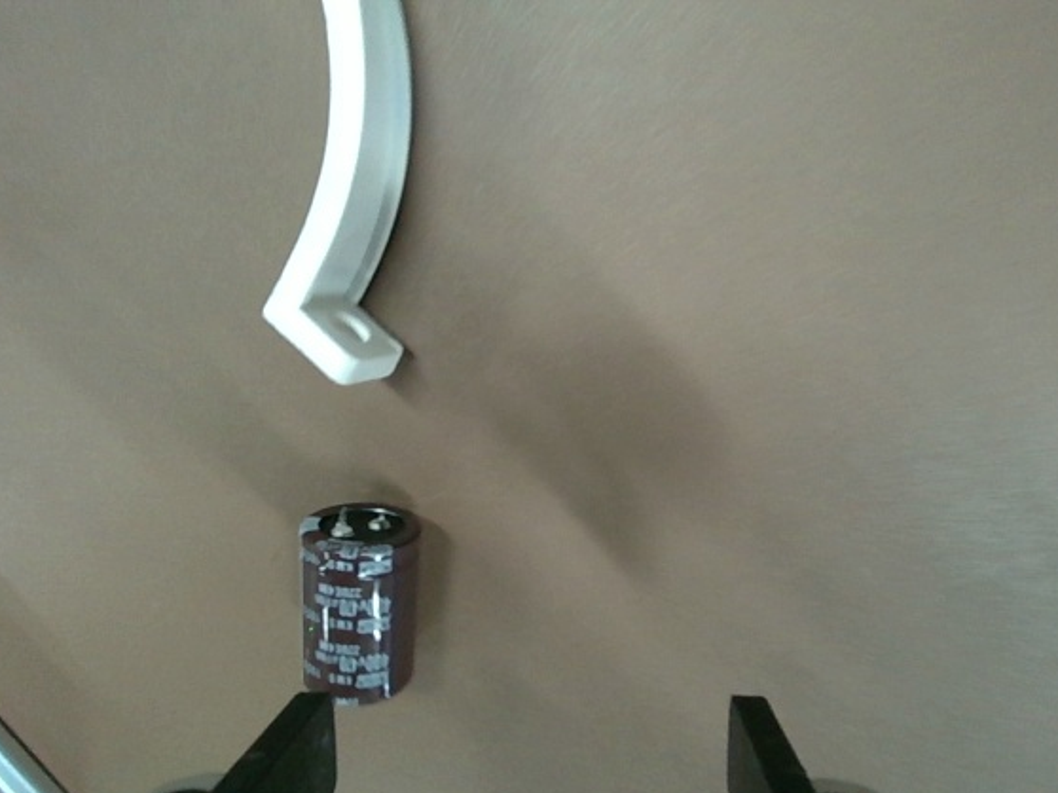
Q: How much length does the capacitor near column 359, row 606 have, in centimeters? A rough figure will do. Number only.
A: 5
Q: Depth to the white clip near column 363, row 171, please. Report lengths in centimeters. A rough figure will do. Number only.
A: 16
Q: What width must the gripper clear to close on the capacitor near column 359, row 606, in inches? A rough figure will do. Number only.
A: 1
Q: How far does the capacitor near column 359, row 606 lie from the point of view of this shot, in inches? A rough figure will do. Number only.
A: 7
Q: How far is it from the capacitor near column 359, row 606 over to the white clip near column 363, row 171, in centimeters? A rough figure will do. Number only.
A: 10
